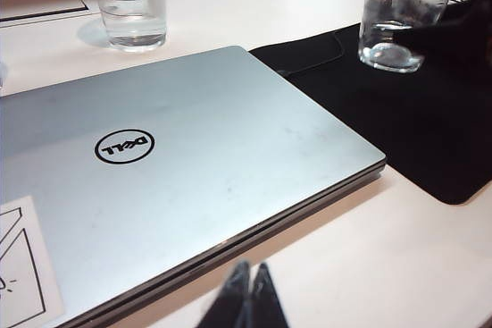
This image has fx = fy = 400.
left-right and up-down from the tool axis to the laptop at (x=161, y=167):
84 millimeters to the left and 91 millimeters down.
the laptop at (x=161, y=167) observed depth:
284 millimeters.
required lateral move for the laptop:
Left.
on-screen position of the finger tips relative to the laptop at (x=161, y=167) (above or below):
Below.
